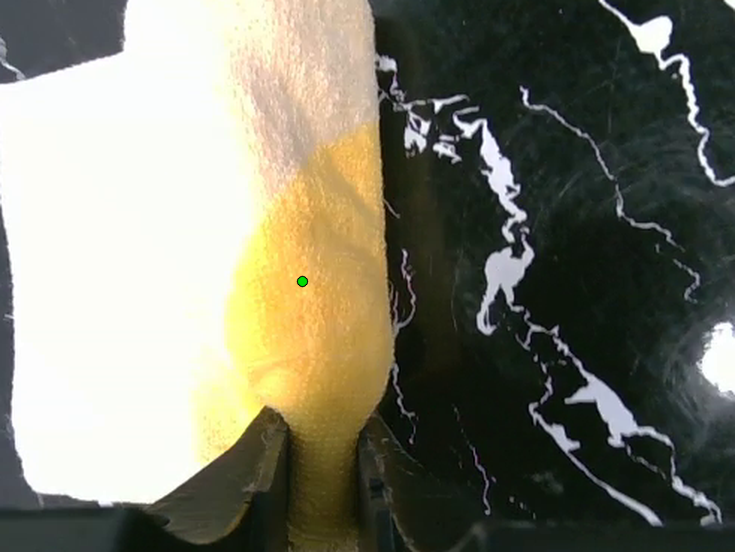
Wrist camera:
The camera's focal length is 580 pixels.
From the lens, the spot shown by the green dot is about 11.5 cm away.
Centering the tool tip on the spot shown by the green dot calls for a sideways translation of 0.4 cm to the left.
